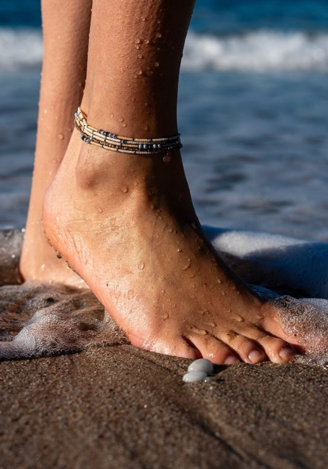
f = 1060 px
Find out if the multi-strand beaded bracelet @ (x=125, y=141) is farther than 300 millimeters from the camera
(A) Yes (B) No
-> (A) Yes
What is the depth value of the spot at (x=77, y=213)?
(A) 767 millimeters (B) 1499 millimeters
-> (A) 767 millimeters
So how far away from us is the spot at (x=252, y=339) in this picture?
(A) 1411 millimeters (B) 718 millimeters (C) 5444 millimeters (D) 2772 millimeters
-> (B) 718 millimeters
From the camera's point of view, is the spot at (x=55, y=50) or the spot at (x=163, y=98) farther away?
(A) the spot at (x=163, y=98) (B) the spot at (x=55, y=50)
-> (B) the spot at (x=55, y=50)
